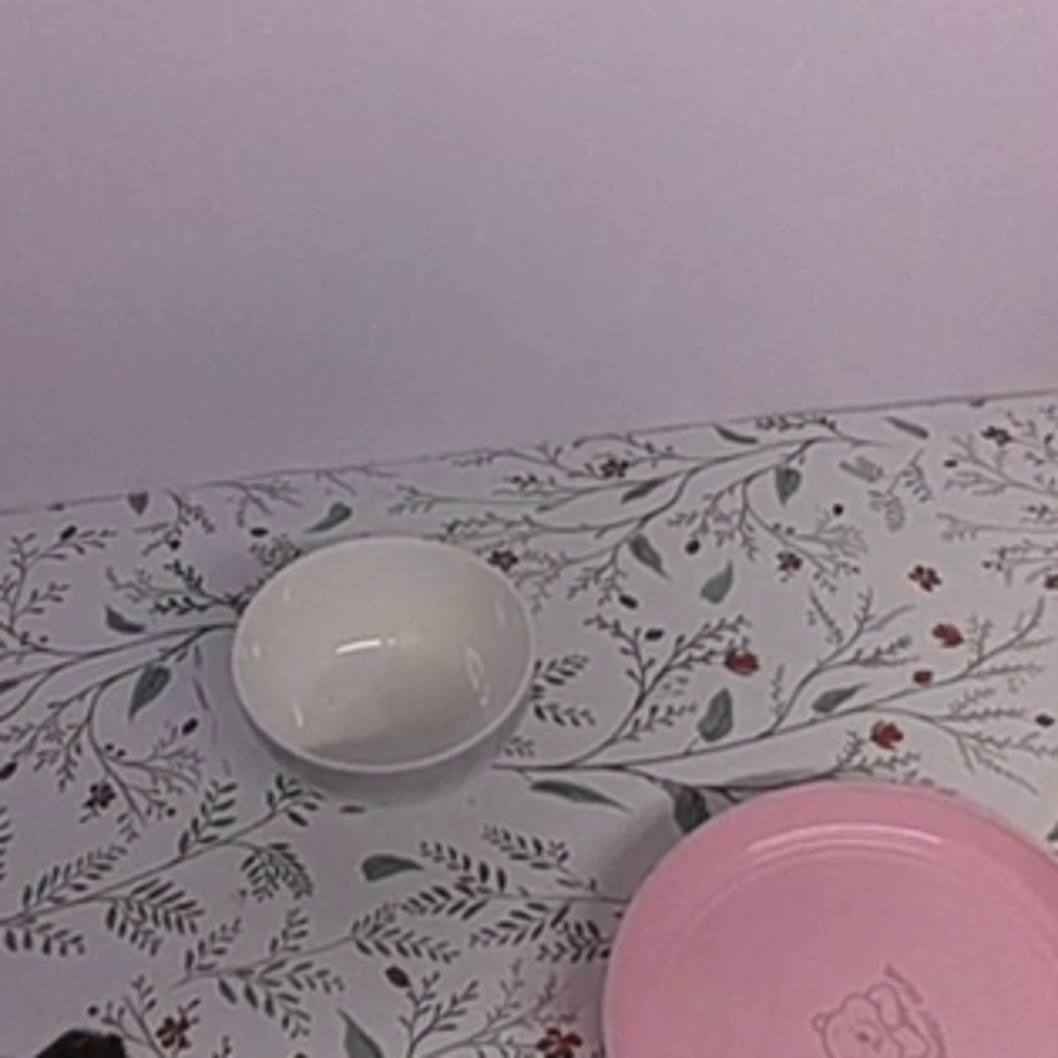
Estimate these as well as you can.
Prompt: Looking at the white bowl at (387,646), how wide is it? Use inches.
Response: 4.5

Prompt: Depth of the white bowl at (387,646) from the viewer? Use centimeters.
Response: 47.0

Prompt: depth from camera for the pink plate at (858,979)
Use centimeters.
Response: 39.3

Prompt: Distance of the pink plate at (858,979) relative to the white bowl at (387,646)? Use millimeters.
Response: 231

